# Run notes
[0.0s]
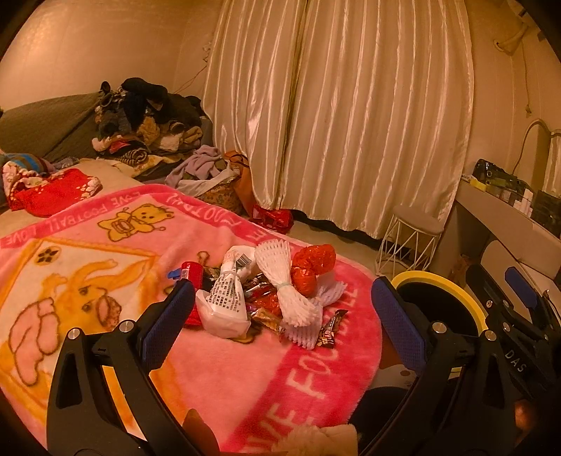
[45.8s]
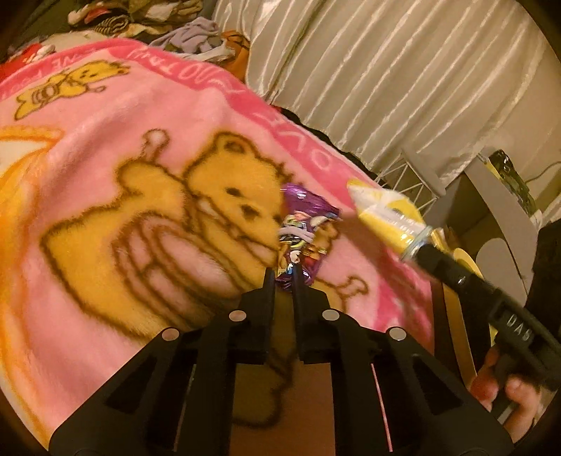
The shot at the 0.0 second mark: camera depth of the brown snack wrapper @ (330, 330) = 283 mm
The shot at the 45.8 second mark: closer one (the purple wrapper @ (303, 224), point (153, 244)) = Point (153, 244)
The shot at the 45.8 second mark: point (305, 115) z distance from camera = 1259 mm
